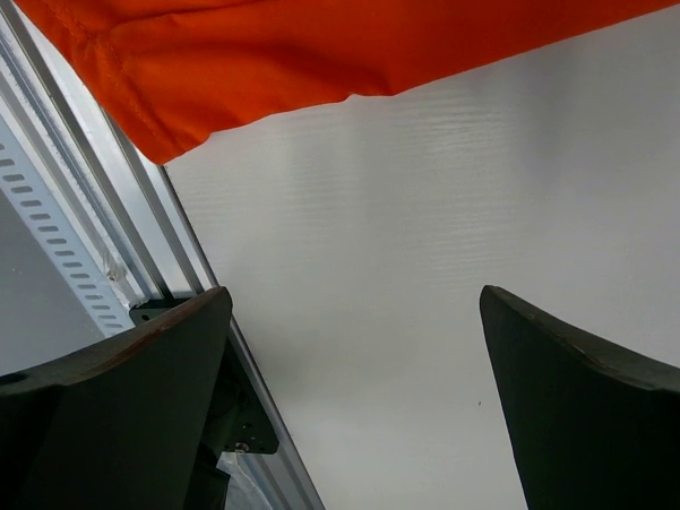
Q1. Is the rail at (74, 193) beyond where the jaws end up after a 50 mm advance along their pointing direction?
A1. yes

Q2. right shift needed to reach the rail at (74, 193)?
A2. no

